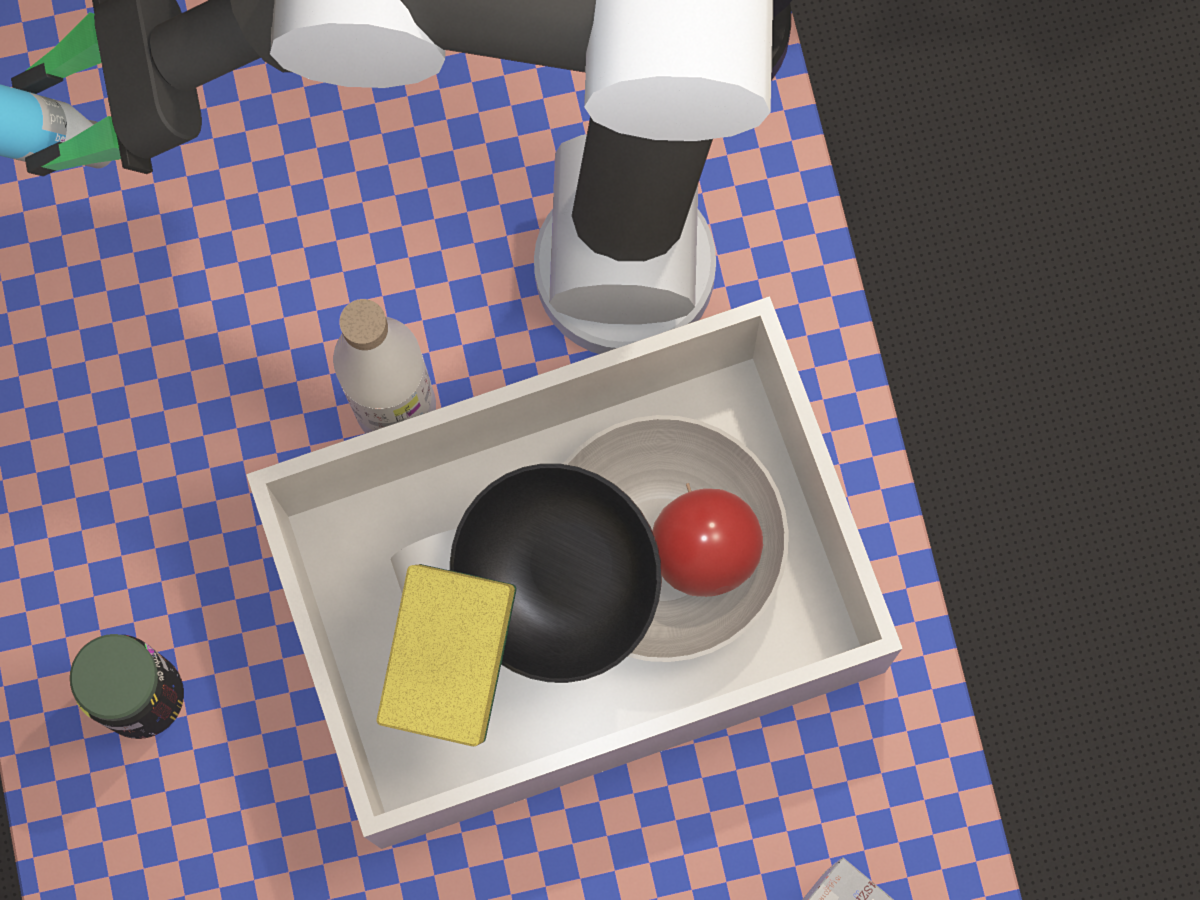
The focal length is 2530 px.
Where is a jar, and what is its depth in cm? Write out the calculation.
Position in the image: (126, 686)
Edges: (101, 723), (151, 648)
Apparent size = sqrt((151 - 101)^2 + (723 - 648)^2) = 90 px
Physical size ≈ 6.1 cm
Distance = focal length * physical size / apparent size = 2530 * 6.1 / 90 = 171.5 cm
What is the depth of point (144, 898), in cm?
178.5
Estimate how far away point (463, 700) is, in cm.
169.0
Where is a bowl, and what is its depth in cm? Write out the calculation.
Position in the image: (563, 568)
Edges: (509, 472), (614, 666)
Apparent size = sqrt((614 - 509)^2 + (666 - 472)^2) = 221 px
Physical size ≈ 14.9 cm
Distance = focal length * physical size / apparent size = 2530 * 14.9 / 221 = 170.6 cm
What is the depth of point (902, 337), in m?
2.544
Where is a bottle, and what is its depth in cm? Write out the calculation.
Position in the image: (36, 123)
Edges: (35, 152), (49, 98)
Apparent size = sqrt((49 - 35)^2 + (152 - 98)^2) = 56 px
Physical size ≈ 3.6 cm
Distance = focal length * physical size / apparent size = 2530 * 3.6 / 56 = 162.6 cm
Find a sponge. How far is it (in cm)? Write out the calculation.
Position in the image: (446, 655)
Edges: (429, 736), (463, 573)
Apparent size = sqrt((463 - 429)^2 + (736 - 573)^2) = 167 px
Physical size ≈ 11.2 cm
Distance = focal length * physical size / apparent size = 2530 * 11.2 / 167 = 169.7 cm
